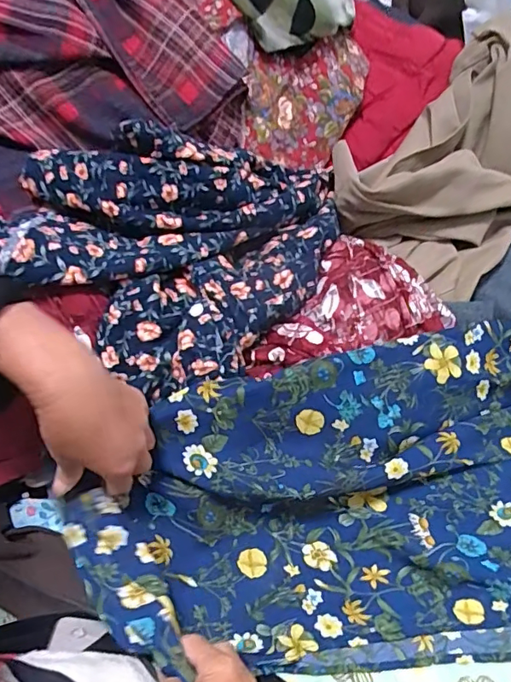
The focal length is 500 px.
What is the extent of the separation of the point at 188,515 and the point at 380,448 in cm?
19.9

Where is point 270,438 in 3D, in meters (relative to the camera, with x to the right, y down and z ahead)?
(0.017, 0.093, 0.464)

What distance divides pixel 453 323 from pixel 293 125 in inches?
12.25

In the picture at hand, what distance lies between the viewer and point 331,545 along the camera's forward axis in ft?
1.629

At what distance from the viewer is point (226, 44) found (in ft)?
1.909

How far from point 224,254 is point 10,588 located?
16.02 inches

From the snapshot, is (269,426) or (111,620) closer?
(111,620)

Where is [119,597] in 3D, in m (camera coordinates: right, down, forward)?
(-0.103, 0.197, 0.375)

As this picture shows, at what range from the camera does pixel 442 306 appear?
540 millimetres

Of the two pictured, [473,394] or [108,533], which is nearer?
[108,533]

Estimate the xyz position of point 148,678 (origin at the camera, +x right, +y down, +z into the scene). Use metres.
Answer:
(-0.081, 0.261, 0.372)

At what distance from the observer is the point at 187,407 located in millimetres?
435

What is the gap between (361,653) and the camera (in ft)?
1.495

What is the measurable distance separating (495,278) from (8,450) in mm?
563

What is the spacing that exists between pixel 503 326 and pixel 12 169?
53.4 centimetres

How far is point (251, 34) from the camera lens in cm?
59.7

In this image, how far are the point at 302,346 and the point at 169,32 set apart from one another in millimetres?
360

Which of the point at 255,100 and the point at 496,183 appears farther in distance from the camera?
the point at 255,100

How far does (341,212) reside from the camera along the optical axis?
22.53 inches

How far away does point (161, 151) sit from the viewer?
506 millimetres

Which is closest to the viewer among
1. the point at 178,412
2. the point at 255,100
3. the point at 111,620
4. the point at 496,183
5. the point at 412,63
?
the point at 111,620

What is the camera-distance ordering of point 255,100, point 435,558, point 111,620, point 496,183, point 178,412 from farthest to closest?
point 255,100, point 496,183, point 435,558, point 178,412, point 111,620

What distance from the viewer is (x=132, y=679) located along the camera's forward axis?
1.210 feet
